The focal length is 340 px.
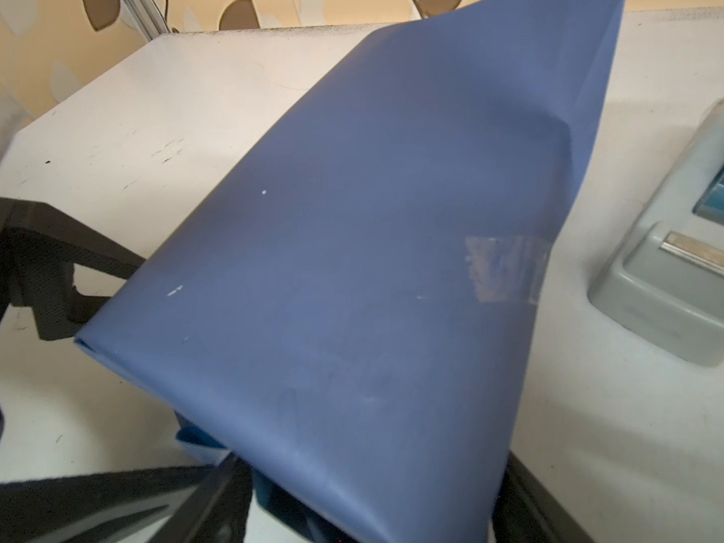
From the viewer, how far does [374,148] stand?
0.14 metres

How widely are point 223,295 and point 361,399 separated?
0.06 meters

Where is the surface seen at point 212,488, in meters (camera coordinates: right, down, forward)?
(-0.032, 0.044, 0.074)

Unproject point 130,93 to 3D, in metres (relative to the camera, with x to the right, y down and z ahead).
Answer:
(-0.312, -0.224, 0.463)

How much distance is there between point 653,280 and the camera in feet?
0.43

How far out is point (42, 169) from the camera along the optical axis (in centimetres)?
38.4

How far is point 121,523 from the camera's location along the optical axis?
11.5cm

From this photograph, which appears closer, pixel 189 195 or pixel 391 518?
pixel 391 518

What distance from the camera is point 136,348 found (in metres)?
0.10

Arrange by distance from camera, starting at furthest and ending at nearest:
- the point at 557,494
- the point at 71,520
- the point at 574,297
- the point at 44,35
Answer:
the point at 44,35
the point at 574,297
the point at 557,494
the point at 71,520

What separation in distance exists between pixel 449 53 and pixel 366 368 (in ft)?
0.50

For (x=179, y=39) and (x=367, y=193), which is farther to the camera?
(x=179, y=39)

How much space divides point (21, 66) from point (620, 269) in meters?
0.77

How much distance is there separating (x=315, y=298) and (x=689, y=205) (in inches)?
6.33

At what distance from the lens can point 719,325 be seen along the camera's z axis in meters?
0.12

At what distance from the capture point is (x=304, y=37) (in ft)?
1.47

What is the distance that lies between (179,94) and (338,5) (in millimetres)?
239

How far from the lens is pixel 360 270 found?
0.10m

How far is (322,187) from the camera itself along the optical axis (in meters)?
0.13

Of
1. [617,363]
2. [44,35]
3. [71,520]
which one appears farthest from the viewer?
[44,35]

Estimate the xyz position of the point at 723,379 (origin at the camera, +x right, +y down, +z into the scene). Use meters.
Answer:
(0.145, 0.041, 0.131)

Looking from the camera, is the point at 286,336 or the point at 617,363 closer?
the point at 286,336

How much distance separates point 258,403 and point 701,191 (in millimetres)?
188
